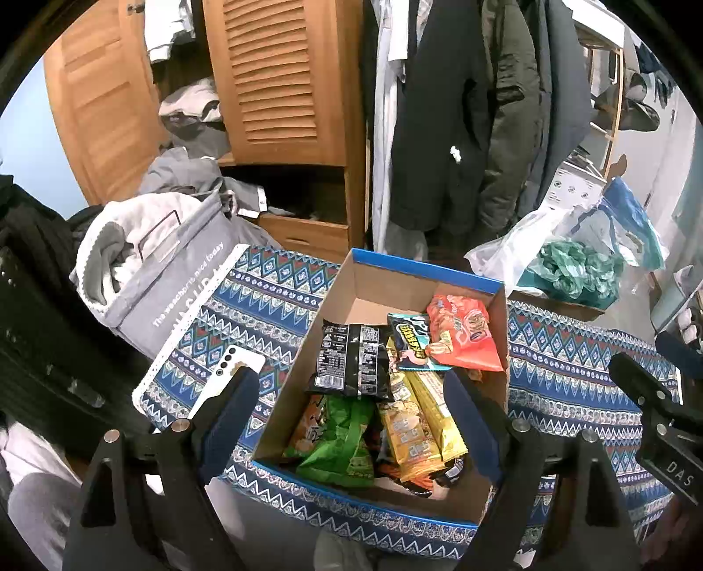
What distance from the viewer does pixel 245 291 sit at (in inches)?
19.04

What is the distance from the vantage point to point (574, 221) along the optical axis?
50.7 cm

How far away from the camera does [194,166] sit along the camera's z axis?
25.05 inches

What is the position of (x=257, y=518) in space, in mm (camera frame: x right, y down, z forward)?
(-119, 287, 243)

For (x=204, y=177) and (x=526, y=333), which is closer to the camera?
(x=526, y=333)

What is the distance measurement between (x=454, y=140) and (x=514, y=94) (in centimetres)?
18.2

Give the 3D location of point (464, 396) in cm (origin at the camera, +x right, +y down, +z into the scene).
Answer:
(4.2, 3.7, 8.8)

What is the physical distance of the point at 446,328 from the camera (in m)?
0.297

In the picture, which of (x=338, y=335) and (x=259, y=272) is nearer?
(x=338, y=335)

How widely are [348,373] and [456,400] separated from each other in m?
0.186

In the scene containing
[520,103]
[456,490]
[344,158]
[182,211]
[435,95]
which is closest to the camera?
[456,490]

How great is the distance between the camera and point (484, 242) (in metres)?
0.575

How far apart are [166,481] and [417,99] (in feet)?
2.048

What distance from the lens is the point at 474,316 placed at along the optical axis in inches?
13.02

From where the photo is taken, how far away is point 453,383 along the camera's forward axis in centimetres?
9.9

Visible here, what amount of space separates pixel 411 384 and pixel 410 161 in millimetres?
462

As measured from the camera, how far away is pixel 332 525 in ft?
0.772

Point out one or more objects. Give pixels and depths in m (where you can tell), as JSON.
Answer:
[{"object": "grey laundry bag", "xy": [162, 272], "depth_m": 0.403}, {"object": "white phone", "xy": [228, 374]}, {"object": "patterned blue cloth", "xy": [272, 303], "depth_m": 0.471}, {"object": "blue-rimmed cardboard box", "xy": [424, 269], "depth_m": 0.362}]
